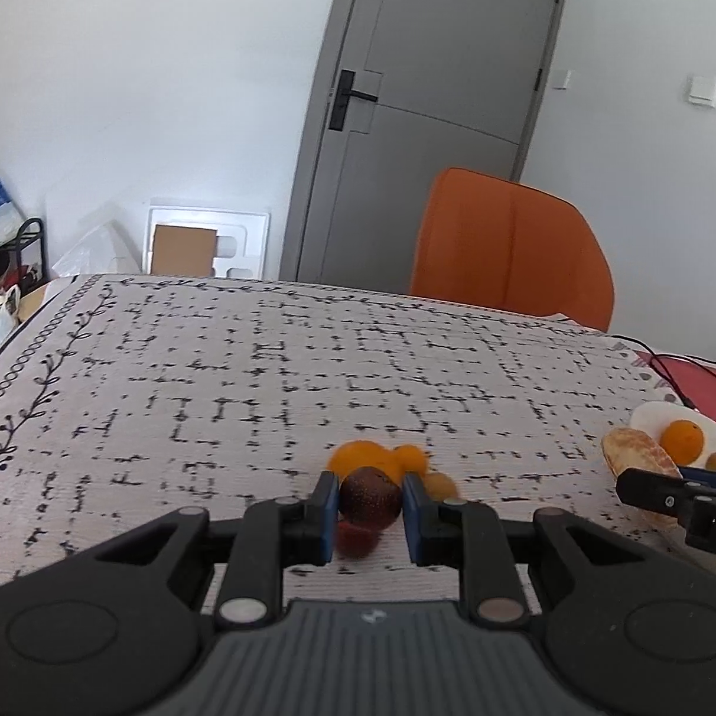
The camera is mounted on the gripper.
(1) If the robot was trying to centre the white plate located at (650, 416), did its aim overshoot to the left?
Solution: Yes
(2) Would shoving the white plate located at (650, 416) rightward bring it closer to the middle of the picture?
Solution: No
